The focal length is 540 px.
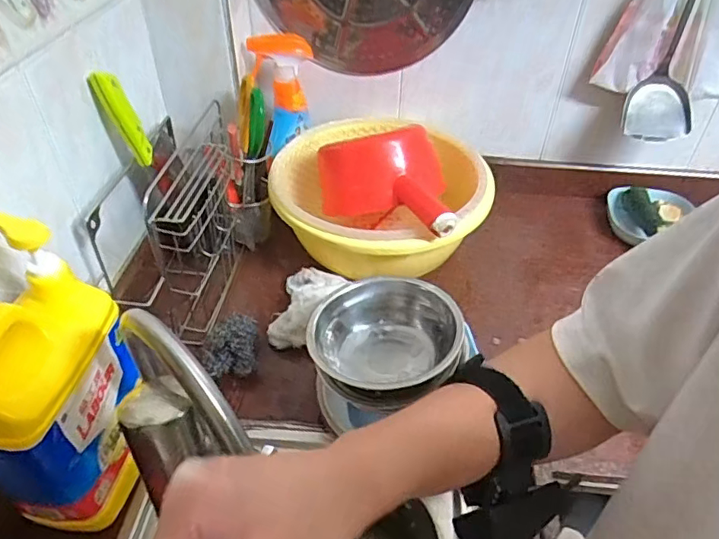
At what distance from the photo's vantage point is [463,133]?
102.6cm

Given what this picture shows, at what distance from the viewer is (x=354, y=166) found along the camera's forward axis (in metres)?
0.746

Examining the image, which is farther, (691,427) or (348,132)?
(348,132)

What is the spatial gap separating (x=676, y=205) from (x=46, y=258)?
89.5cm

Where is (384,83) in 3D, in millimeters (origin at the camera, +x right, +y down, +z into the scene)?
(42, -309, 891)

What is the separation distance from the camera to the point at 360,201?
758 mm

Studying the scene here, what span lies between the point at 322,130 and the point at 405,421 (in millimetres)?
676

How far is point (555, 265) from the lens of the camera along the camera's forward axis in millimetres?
839

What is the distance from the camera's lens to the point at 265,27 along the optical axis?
0.822 metres

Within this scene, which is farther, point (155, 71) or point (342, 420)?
point (155, 71)

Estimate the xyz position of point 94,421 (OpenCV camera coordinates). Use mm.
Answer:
(-236, 136, 490)

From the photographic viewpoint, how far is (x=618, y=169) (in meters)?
0.929

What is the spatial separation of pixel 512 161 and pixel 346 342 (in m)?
0.525

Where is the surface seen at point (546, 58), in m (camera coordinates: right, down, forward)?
(0.304, -0.342, 0.867)

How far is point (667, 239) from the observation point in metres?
0.319

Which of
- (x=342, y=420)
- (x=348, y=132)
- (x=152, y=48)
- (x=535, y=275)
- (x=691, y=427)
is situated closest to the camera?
(x=691, y=427)

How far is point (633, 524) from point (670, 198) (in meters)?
0.744

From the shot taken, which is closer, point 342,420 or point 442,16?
point 342,420

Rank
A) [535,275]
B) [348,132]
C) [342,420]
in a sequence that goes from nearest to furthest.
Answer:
[342,420] → [535,275] → [348,132]

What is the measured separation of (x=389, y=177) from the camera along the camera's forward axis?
72.8 centimetres

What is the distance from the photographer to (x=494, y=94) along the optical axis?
92.7 centimetres

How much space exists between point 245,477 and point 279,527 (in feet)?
0.086

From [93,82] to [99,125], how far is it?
0.056 m
